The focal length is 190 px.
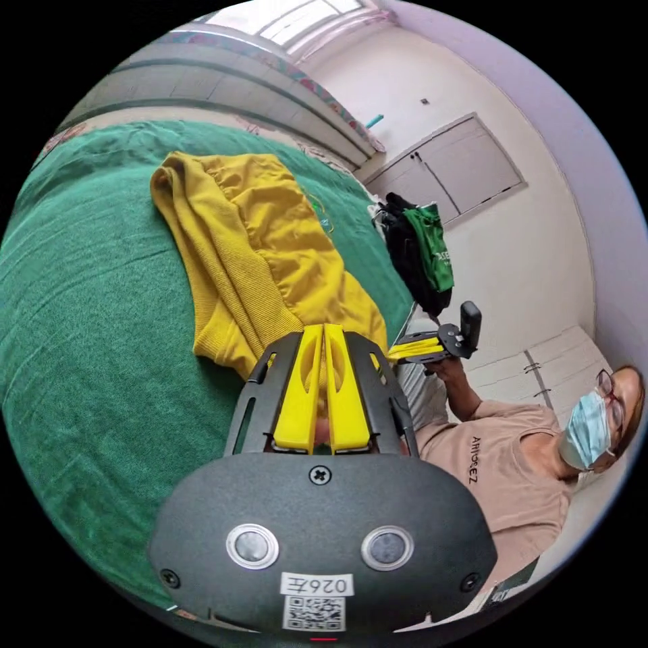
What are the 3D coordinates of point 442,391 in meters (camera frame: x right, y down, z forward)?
(0.345, 0.182, 0.486)

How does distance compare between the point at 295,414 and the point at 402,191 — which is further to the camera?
the point at 402,191

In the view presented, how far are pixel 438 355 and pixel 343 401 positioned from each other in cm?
29.6

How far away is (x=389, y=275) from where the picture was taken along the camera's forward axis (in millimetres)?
601

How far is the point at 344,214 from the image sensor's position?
0.537 m

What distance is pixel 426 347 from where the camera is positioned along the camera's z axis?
32.3 centimetres

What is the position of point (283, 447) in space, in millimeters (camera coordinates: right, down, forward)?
(-16, 43, 61)

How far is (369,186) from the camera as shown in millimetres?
1855

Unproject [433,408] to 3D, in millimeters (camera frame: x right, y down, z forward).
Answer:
(304, 221, 462)

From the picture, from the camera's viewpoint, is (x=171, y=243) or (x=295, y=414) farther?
(x=171, y=243)

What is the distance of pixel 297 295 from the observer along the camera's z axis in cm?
23.9

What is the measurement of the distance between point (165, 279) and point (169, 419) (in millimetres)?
138

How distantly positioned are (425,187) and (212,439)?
2.513 m

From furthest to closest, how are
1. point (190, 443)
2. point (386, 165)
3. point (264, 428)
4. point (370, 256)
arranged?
1. point (386, 165)
2. point (370, 256)
3. point (190, 443)
4. point (264, 428)

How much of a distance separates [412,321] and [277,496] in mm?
616

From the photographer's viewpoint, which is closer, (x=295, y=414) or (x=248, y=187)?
(x=295, y=414)

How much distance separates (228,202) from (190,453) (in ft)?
0.927

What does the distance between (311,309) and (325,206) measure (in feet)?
1.282

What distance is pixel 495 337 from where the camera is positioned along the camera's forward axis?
1.840 meters

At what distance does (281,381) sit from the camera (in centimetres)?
8.3

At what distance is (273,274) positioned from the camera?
0.224 meters

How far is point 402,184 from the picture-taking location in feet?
5.495

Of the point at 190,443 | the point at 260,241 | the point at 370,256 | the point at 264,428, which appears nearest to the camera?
the point at 264,428
